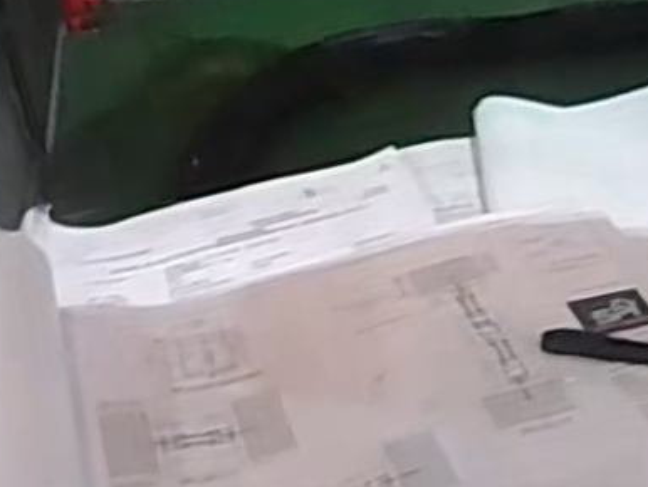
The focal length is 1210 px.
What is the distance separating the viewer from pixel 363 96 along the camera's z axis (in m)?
2.70

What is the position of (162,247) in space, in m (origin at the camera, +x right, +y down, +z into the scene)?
(-0.085, 0.002, 0.646)

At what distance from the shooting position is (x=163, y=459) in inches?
19.55

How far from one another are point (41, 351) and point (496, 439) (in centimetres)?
18.4

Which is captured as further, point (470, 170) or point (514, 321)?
point (470, 170)

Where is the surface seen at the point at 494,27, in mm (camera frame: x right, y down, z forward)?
(394, -498, 2764)

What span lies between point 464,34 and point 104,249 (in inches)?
87.30

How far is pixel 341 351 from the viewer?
0.55 m

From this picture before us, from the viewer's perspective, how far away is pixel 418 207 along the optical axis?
0.63m

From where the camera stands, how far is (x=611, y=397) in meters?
0.49

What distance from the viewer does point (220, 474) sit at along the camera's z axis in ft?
1.61

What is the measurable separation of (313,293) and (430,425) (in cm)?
11.4

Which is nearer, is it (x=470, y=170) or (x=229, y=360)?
(x=229, y=360)

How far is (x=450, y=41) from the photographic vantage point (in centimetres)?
274.0

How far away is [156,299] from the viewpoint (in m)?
0.60

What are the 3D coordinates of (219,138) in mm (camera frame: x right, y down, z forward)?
(-233, -234, 2705)

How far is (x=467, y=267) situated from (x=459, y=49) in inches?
86.57

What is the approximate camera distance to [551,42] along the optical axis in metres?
2.77

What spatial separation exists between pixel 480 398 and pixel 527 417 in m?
0.02
